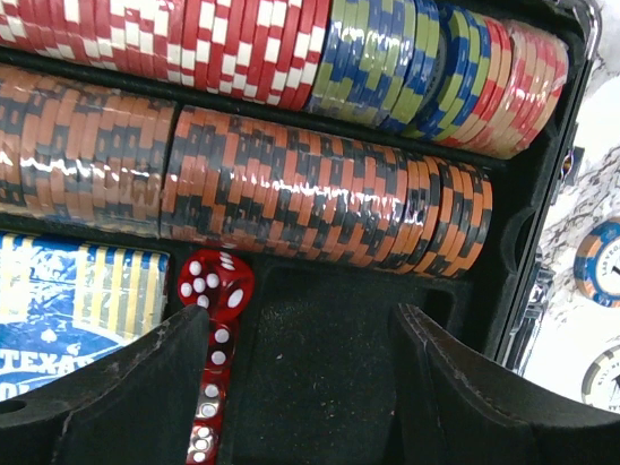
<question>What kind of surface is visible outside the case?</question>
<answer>A white marbled surface</answer>
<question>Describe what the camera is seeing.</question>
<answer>A black case holds rows of colored poker chips, many of them wrapped in clear plastic, along with red dice and a blue and white card box. Two dark gripper fingers reach in from the bottom edge. A white marbled surface with a couple of loose chips shows on the right.</answer>
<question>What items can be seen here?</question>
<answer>Poker chips, red dice, a card box, a black case, gripper fingers</answer>
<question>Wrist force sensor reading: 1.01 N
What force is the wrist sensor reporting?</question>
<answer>1.01 N</answer>
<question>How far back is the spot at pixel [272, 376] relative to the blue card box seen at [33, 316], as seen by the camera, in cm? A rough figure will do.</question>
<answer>4</answer>
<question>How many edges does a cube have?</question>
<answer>A cube has 12 edges.</answer>
